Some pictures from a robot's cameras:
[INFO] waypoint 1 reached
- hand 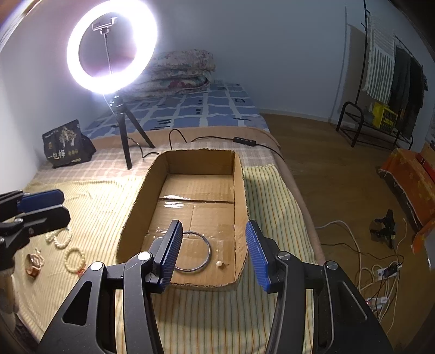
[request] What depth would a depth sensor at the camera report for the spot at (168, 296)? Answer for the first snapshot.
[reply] Around 19.6 cm.
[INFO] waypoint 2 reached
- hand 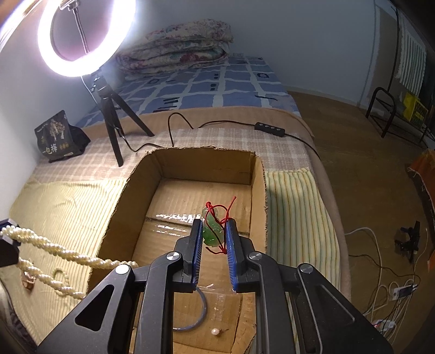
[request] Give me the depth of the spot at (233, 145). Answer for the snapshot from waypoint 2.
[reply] Around 32.7 cm.
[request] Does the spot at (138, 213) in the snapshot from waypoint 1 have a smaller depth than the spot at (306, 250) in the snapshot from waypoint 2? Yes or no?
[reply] No.
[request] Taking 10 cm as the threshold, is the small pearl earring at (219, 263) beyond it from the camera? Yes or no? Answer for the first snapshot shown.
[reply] Yes.
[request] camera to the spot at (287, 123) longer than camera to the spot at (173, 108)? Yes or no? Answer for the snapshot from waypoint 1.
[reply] Yes.
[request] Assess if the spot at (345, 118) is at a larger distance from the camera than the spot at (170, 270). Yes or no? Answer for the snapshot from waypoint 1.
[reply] Yes.
